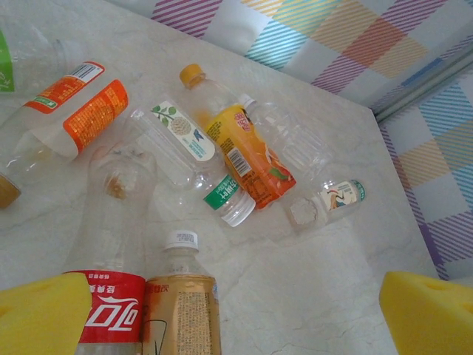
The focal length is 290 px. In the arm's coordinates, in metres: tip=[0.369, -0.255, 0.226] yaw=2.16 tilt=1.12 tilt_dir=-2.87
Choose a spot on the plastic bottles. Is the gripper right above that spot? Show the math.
Plastic bottles: at (247, 159)
Going straight down, the gripper lands at: (119, 328)
Gap right in the image ≈ 0.112 m
Gap up in the image ≈ 0.185 m
Image right, in the arm's axes = (cos(yaw), sin(yaw)) = (cos(2.16), sin(2.16)) = (-0.556, 0.831)
Image up, in the arm's axes = (-sin(yaw), cos(yaw)) = (-0.831, -0.556)
Move = gap right × image right + gap up × image up = 0.112 × (-0.556, 0.831) + 0.185 × (-0.831, -0.556) = (-0.216, -0.010) m
Target = tip + move = (0.369, -0.255) + (-0.216, -0.010) = (0.153, -0.265) m
Length of the move = √((-0.216)² + (-0.010)²) = 0.216 m
Lined up (within 0.02 m)? 0.216 ≥ 0.02, so no
